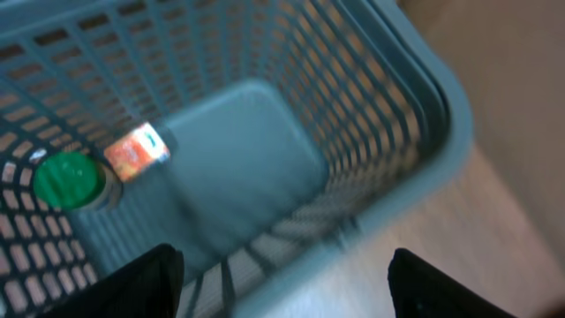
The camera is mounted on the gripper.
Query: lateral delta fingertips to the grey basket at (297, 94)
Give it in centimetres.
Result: 2.0 centimetres to the right.
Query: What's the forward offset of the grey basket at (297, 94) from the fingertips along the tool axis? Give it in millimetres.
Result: Around 363 millimetres to go.
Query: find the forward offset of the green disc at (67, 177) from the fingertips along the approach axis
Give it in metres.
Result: Still 0.213 metres.
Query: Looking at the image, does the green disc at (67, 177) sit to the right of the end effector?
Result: no
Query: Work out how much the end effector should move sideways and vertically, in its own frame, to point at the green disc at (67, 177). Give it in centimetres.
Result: Shift 24.9 centimetres to the left and 9.0 centimetres down.
